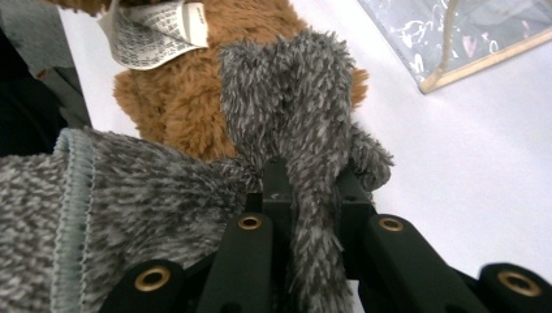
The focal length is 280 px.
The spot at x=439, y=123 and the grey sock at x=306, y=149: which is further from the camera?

The spot at x=439, y=123 is farther.

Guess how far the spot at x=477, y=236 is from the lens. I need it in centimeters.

Estimated at 22.3 centimeters.

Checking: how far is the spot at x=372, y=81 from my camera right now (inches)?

Maybe 10.8 inches.

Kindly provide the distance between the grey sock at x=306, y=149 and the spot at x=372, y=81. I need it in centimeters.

~21.1 centimeters

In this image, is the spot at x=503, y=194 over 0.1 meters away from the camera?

Yes.

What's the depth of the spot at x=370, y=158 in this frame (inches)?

About 4.2 inches from the camera.

